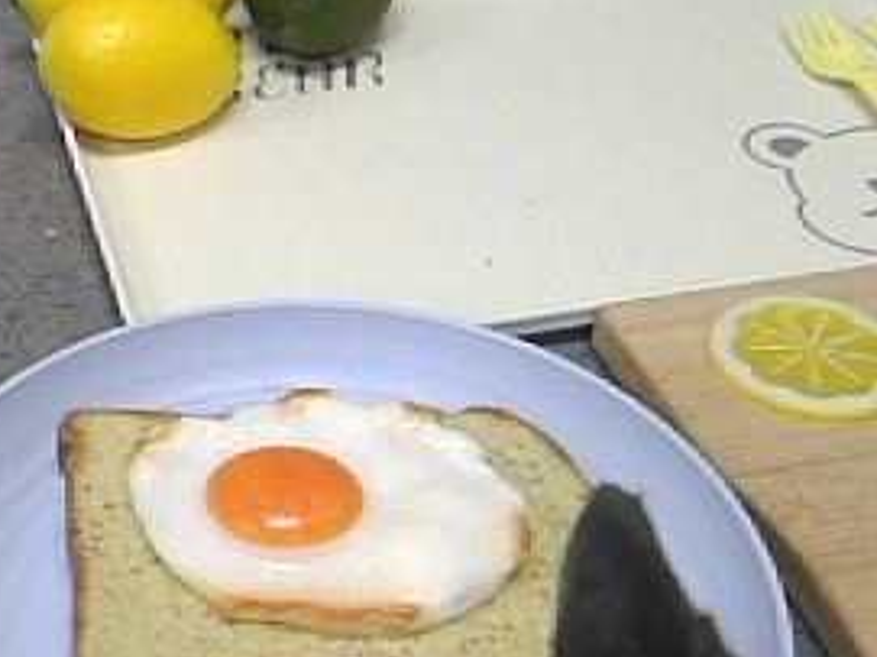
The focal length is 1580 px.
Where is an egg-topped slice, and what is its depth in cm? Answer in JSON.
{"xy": [325, 512], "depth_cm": 39.9}
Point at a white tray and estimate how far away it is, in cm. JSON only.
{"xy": [571, 134], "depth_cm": 62.1}
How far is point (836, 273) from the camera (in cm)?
51.8
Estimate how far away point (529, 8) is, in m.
0.709
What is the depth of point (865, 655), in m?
0.388
